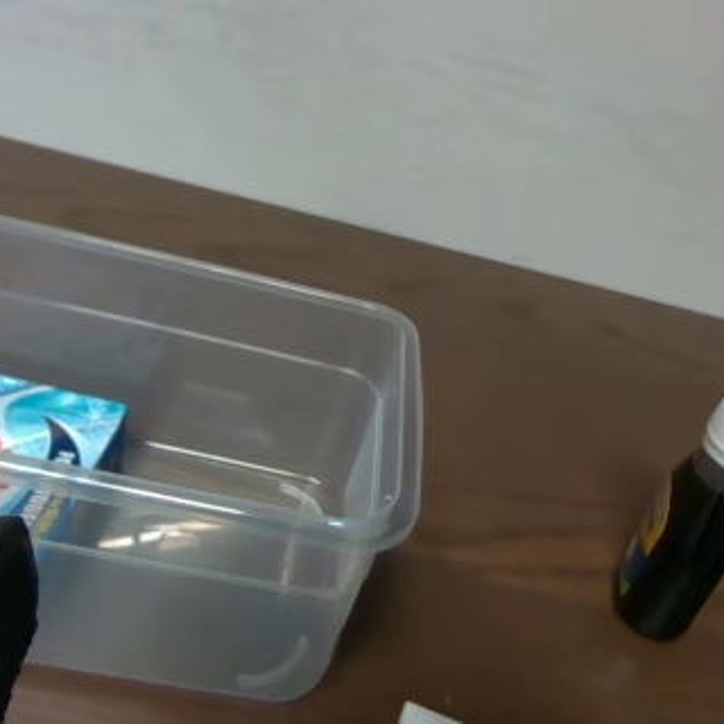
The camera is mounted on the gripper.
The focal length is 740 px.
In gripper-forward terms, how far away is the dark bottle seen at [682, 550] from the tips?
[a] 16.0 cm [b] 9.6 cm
a
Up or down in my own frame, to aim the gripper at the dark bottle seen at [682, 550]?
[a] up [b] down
b
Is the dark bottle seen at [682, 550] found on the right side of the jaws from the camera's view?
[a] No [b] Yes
b
